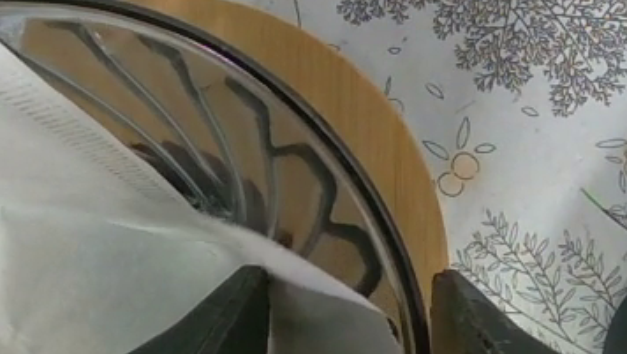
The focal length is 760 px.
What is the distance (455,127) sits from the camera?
259 mm

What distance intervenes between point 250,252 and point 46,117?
39 mm

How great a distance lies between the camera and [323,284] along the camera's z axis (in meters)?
0.125

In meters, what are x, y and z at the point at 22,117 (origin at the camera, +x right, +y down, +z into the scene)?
(-0.043, -0.009, 0.114)

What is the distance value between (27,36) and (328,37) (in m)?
0.160

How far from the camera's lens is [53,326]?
0.134 metres

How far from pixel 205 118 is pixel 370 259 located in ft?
0.113

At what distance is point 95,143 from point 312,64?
55 millimetres

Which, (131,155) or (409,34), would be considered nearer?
(131,155)

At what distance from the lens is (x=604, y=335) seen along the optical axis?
0.261 meters

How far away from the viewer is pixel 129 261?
0.130 meters

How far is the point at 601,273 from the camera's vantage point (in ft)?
0.849

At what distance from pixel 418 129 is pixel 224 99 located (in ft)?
0.499

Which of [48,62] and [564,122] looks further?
[564,122]

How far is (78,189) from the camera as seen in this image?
4.84 inches

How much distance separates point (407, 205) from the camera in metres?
0.155

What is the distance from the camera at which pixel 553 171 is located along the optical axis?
0.257m

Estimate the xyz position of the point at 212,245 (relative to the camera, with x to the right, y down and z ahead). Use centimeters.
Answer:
(-1.7, 1.2, 13.1)

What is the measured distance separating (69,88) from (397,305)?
0.202 ft

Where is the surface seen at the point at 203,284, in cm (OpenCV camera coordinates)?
(-1.9, 1.9, 13.3)
